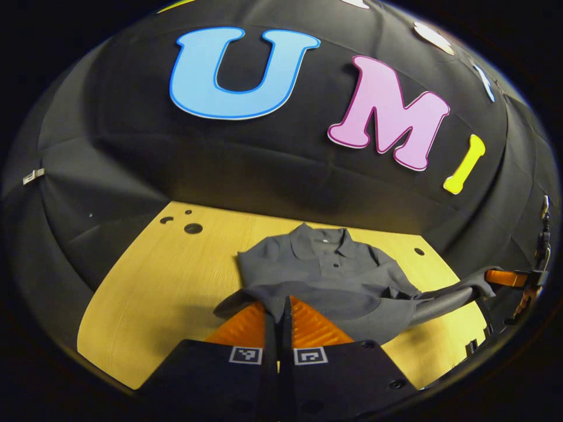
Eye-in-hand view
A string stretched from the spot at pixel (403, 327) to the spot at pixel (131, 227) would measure 77 centimeters.
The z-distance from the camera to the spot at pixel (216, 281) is 35 centimeters.
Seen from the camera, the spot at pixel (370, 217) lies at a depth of 62 centimeters.
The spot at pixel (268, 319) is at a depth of 10 centimeters.
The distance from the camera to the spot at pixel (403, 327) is 14 centimeters.
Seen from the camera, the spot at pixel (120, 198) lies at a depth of 45 centimeters.
